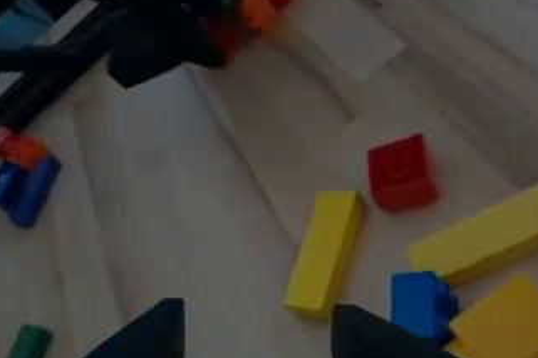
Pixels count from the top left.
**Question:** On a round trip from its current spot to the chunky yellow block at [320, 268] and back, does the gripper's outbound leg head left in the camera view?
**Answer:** no

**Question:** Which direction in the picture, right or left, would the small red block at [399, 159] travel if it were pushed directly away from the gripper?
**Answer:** right

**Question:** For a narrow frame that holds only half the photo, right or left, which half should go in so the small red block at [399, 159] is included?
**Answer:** right

